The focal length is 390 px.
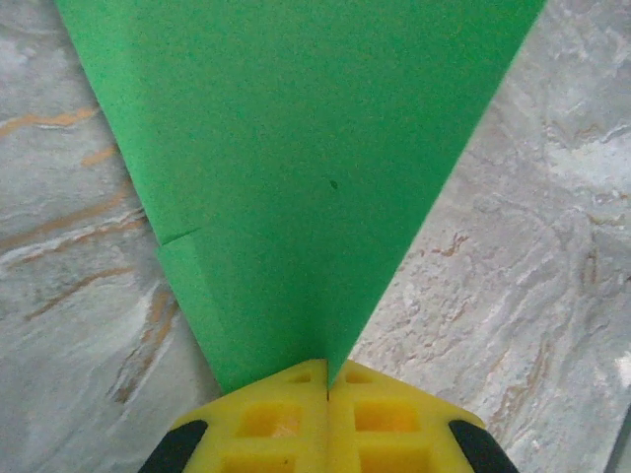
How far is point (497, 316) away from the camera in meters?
0.13

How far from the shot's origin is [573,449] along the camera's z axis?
0.16 metres

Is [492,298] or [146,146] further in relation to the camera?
[492,298]

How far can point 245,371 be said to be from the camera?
0.09 metres

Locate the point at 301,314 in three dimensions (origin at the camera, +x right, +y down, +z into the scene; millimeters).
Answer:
(-5, 19, 92)

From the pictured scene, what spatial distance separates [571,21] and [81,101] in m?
0.18

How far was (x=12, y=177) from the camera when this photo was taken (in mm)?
65

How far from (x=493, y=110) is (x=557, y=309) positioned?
0.278 feet

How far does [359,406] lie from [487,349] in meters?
0.08

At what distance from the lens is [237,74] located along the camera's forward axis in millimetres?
84

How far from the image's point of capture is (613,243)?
0.589ft

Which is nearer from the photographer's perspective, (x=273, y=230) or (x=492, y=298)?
(x=273, y=230)

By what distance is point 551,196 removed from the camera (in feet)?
0.50

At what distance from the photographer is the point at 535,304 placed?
0.15 metres

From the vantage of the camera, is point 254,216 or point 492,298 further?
point 492,298

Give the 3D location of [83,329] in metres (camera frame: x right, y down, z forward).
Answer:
(-0.044, 0.017, 0.071)

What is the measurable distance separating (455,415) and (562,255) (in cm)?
12.1

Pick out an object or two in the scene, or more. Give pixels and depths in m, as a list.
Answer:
- paper plane [295, 177]: 0.092 m
